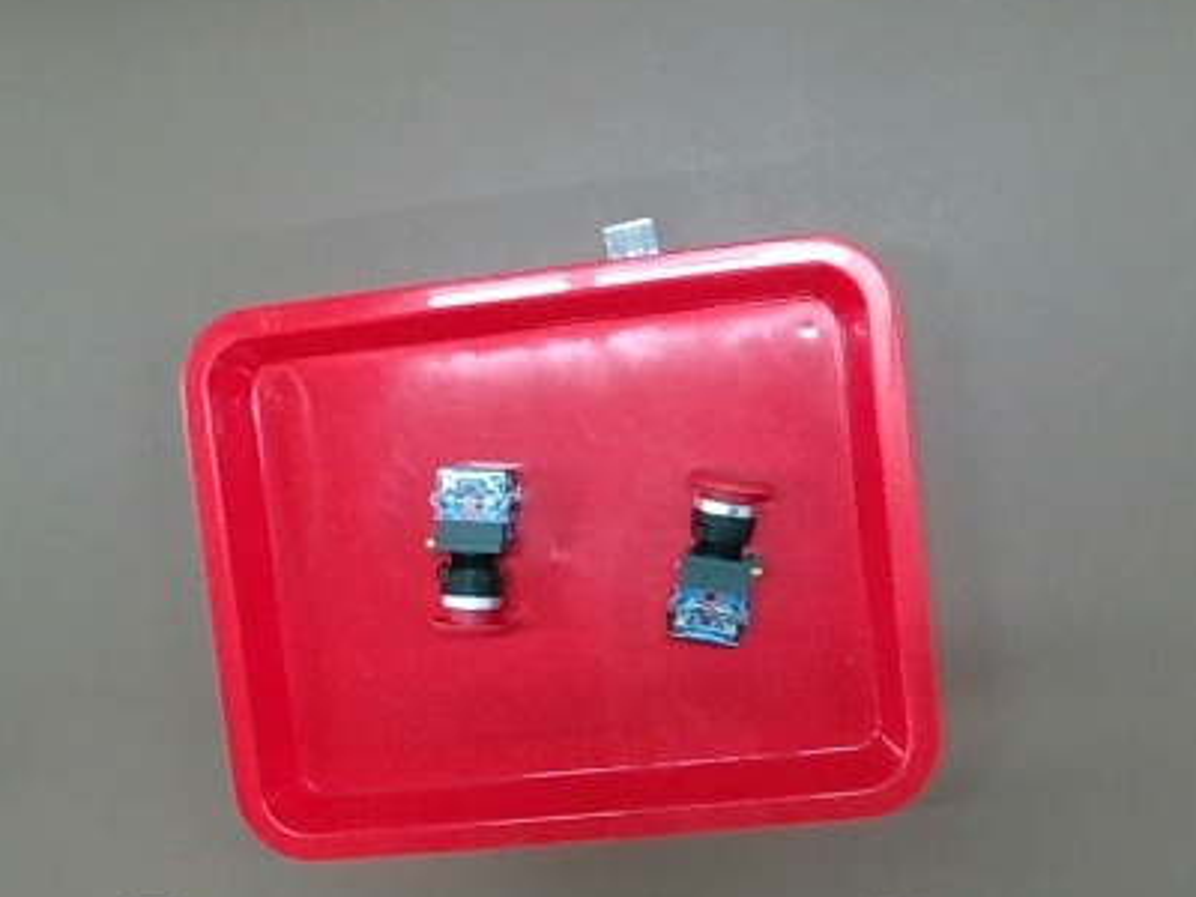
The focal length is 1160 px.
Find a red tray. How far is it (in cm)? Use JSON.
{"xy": [393, 734], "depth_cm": 58.6}
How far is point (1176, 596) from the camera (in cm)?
54.8
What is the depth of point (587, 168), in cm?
55.4
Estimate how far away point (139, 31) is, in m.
0.567
